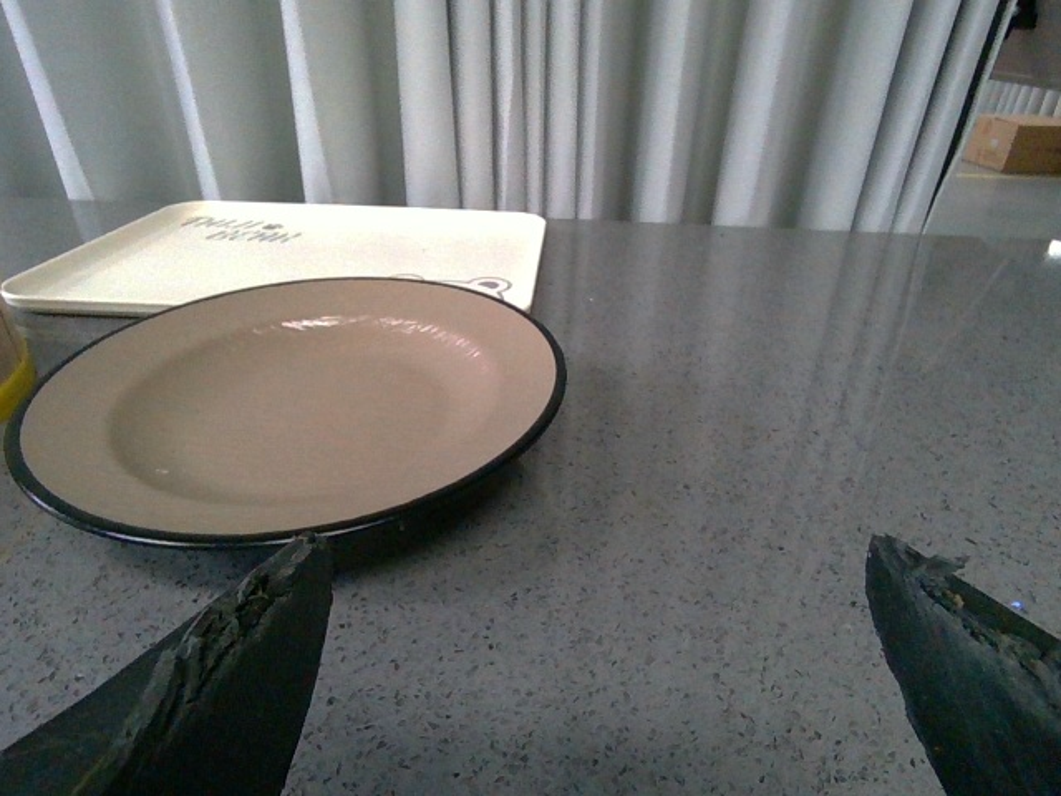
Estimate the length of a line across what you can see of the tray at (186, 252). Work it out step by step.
True size: about 40.4 cm
Opposite edges: (51, 259), (539, 253)
Apparent size = sqrt((539 - 51)^2 + (259 - 253)^2) = 488 px
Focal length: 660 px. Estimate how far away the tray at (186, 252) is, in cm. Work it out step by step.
Depth = focal length * true size / apparent size = 660 * 40.4 / 488 = 54.6 cm
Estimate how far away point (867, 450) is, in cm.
33.1
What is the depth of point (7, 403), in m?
0.341
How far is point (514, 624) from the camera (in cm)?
23.0
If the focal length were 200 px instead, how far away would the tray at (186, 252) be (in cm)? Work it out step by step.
Depth = focal length * true size / apparent size = 200 * 40.4 / 488 = 16.6 cm
